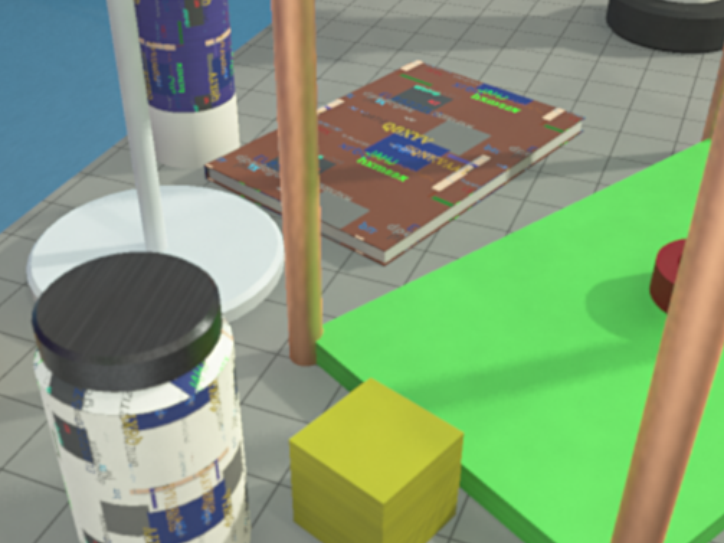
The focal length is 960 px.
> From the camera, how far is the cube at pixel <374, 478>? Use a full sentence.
The camera depth at the cube at pixel <374, 478> is 35.3 centimetres.
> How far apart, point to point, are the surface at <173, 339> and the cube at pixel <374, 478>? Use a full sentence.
The estimated distance from the cube at pixel <374, 478> to the surface at <173, 339> is 10.0 centimetres.
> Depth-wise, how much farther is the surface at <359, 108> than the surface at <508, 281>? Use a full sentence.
The additional distance from the camera to the surface at <359, 108>, beyond the surface at <508, 281>, is 17.6 centimetres.
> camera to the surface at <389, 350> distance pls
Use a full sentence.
Seen from the camera, the surface at <389, 350> lies at a depth of 46.5 centimetres.
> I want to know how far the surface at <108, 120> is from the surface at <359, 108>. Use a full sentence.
The vector from the surface at <108, 120> to the surface at <359, 108> has a length of 190.6 centimetres.
